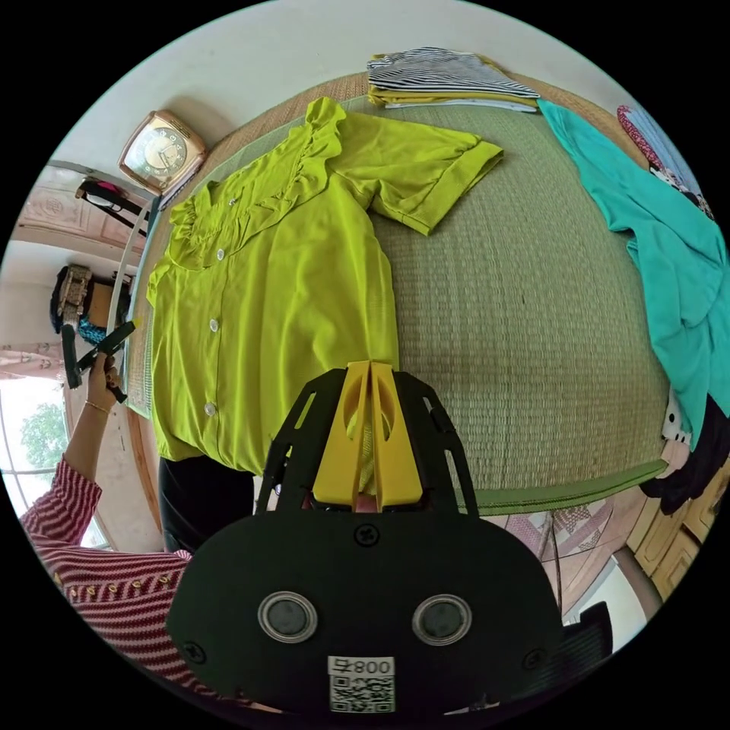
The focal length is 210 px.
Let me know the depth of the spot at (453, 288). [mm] roughly 184 mm
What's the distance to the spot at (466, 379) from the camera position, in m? roughly 0.177 m
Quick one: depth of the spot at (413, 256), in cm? roughly 19.5 cm
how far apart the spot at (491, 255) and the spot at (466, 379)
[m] roughly 0.127 m
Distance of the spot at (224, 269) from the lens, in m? roughly 0.286 m
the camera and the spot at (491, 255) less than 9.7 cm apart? no
